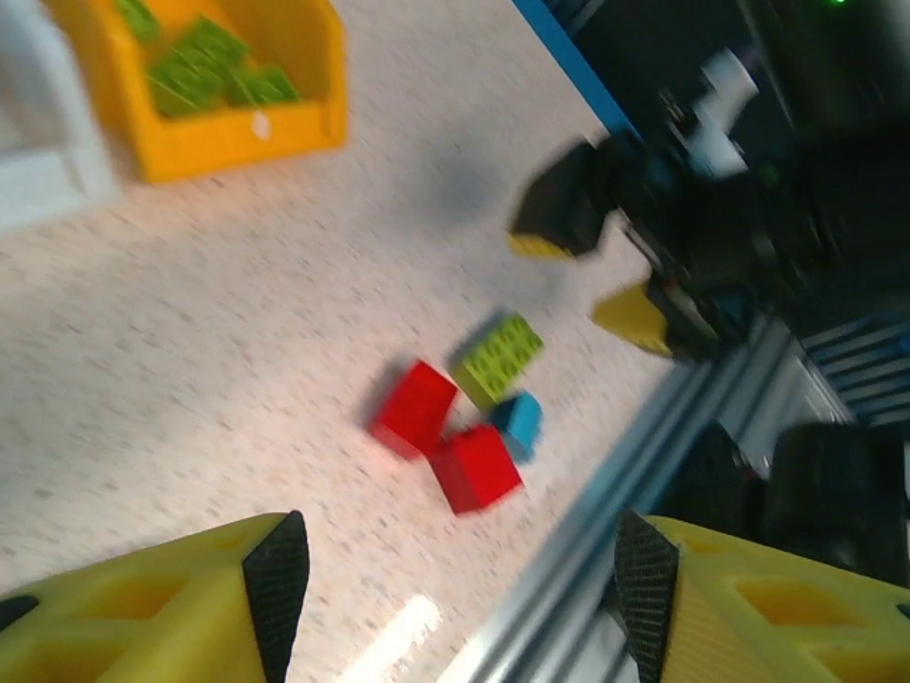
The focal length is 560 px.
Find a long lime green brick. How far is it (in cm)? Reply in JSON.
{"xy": [491, 366], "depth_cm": 34.7}
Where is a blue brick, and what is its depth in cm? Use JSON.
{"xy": [516, 419], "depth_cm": 32.9}
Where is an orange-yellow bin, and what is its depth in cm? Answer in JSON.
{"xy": [292, 34], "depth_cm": 32.5}
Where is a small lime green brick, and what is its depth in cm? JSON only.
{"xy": [147, 27], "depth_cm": 31.0}
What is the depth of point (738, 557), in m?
0.072
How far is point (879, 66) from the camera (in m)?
0.168
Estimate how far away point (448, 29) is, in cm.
48.3
